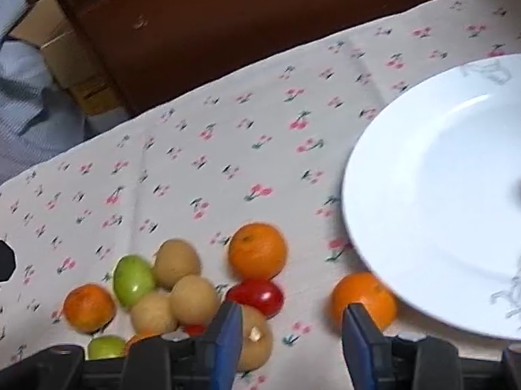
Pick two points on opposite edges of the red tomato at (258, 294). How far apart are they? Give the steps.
Real size ≈ 2.6 cm
Endpoints: (237, 284), (282, 306)
Size in the image = √((282 - 237)² + (306 - 284)²) = 50 px
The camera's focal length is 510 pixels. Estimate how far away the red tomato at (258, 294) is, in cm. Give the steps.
Depth = focal length · real size / size in the image = 510 · 2.6 / 50 = 26.5 cm
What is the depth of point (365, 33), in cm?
40.6
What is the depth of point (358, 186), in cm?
27.5
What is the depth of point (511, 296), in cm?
19.8
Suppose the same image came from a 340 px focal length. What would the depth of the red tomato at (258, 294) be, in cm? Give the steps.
Depth = focal length · real size / size in the image = 340 · 2.6 / 50 = 17.7 cm
